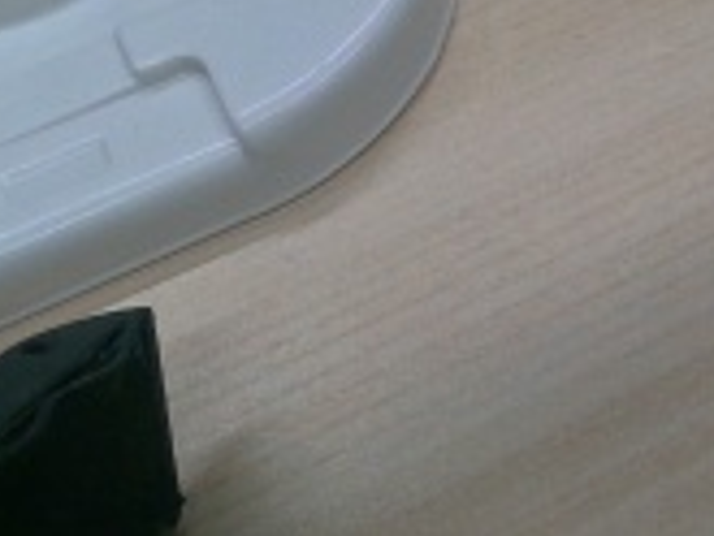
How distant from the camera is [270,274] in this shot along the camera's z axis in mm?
122

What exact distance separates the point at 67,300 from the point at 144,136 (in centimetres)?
2.3

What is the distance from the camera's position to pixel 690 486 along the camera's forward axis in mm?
101

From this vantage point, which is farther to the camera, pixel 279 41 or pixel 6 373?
pixel 279 41

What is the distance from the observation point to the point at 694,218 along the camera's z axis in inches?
4.54

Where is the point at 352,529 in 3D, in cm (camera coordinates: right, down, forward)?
(0.0, 2.9, 10.6)

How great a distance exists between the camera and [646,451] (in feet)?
0.34

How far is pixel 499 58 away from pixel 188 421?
64 millimetres

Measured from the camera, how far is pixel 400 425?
4.33 inches

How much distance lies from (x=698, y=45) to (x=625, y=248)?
3.4 cm

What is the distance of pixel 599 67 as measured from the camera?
0.13 m

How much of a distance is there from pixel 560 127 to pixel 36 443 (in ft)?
0.26

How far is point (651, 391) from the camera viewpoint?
0.11 m

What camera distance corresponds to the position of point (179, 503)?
107 mm

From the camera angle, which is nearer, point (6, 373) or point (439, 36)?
point (6, 373)

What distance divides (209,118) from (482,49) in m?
0.04

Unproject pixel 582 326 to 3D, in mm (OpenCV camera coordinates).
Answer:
(28, 7, 112)

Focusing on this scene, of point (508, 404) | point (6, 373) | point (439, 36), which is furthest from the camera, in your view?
point (439, 36)

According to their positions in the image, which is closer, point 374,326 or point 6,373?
point 6,373

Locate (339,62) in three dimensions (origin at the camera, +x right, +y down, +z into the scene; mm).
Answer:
(-1, -25, 119)

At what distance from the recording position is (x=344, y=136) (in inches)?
4.85

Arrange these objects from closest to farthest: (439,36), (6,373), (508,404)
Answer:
(6,373)
(508,404)
(439,36)

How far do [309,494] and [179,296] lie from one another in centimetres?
3.1
